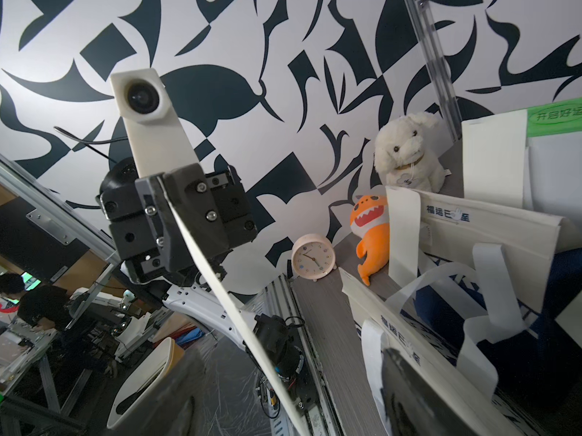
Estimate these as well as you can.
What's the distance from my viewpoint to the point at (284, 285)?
The point at (284, 285) sits about 79.9 cm away.
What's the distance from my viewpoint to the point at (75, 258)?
The point at (75, 258) sits about 70.1 cm away.
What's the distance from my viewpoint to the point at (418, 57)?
The point at (418, 57) sits about 69.9 cm away.
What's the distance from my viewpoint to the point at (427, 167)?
The point at (427, 167) sits about 61.2 cm away.
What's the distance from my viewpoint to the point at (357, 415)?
The point at (357, 415) sits about 41.5 cm away.
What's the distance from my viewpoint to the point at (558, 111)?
The point at (558, 111) sits about 26.2 cm away.
